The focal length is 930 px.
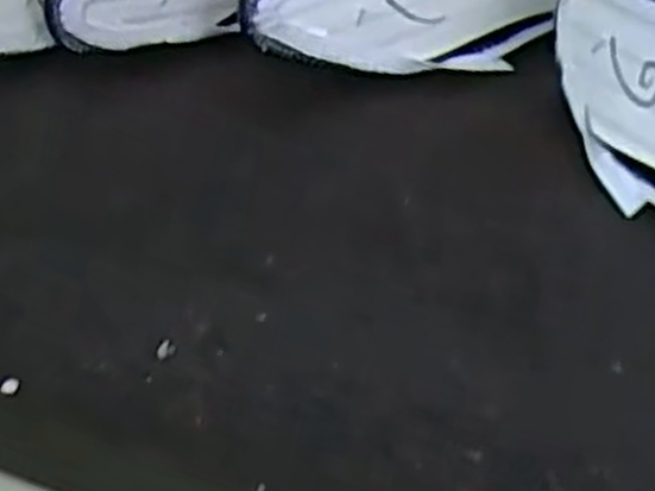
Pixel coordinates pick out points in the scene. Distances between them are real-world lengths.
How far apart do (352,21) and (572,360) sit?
0.910 ft

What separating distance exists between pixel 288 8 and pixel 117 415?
305 millimetres

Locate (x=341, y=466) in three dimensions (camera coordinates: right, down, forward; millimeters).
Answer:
(6, 99, 411)

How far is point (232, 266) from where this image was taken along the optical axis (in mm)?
510

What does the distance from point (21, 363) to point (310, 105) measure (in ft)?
0.87

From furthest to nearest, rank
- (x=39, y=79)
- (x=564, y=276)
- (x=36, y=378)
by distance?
(x=39, y=79)
(x=564, y=276)
(x=36, y=378)

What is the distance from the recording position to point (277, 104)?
627mm

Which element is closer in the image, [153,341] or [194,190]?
[153,341]

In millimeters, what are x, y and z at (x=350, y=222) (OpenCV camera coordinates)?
(12, -12, 536)

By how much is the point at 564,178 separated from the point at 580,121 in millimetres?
46

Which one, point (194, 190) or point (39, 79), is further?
point (39, 79)

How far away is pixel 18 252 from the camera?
541 millimetres

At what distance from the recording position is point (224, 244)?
0.53m

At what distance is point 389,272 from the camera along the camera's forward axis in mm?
503

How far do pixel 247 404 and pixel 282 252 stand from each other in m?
0.11

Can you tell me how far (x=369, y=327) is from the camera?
1.565 ft

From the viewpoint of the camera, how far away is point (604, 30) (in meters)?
0.58

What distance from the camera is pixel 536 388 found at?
44.2 cm

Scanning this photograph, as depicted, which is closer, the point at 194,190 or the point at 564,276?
the point at 564,276

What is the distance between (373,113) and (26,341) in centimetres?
26.8

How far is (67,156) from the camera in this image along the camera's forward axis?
2.012 feet

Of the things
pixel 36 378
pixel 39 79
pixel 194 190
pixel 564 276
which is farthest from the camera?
pixel 39 79

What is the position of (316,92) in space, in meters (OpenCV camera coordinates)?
(-0.009, -0.100, 0.634)
